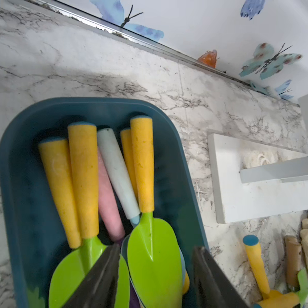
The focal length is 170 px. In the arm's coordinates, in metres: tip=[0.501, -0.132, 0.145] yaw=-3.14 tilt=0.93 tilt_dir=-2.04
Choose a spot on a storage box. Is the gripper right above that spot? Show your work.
Storage box: at (13, 164)
Going straight down, the gripper lands at: (98, 236)
Error right in the image ≈ -0.081 m
Error up in the image ≈ 0.053 m
Image right, in the arm's axes = (cos(yaw), sin(yaw)) = (cos(-3.14), sin(-3.14)) = (-1.000, -0.002)
Image up, in the arm's axes = (-sin(yaw), cos(yaw)) = (0.002, -1.000)
Move = error right * image right + error up * image up = -0.081 * (-1.000, -0.002) + 0.053 * (0.002, -1.000) = (0.081, -0.053) m
New position = tip + move = (0.501, -0.132) + (0.081, -0.053) = (0.582, -0.185) m
Length of the move = sqrt(0.081^2 + (-0.053)^2) = 0.097 m
Lined up (within 0.02 m)? 0.097 >= 0.02, so no
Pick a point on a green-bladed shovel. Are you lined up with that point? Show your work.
Green-bladed shovel: at (153, 263)
Going straight down, the gripper lands at: (98, 236)
Error right in the image ≈ 0.057 m
Error up in the image ≈ -0.027 m
Image right, in the arm's axes = (cos(yaw), sin(yaw)) = (cos(-3.14), sin(-3.14)) = (-1.000, -0.002)
Image up, in the arm's axes = (-sin(yaw), cos(yaw)) = (0.002, -1.000)
Move = error right * image right + error up * image up = 0.057 * (-1.000, -0.002) + (-0.027) * (0.002, -1.000) = (-0.057, 0.027) m
New position = tip + move = (0.501, -0.132) + (-0.057, 0.027) = (0.444, -0.105) m
Length of the move = sqrt((-0.057)^2 + 0.027^2) = 0.063 m
Lined up (within 0.02 m)? 0.063 >= 0.02, so no
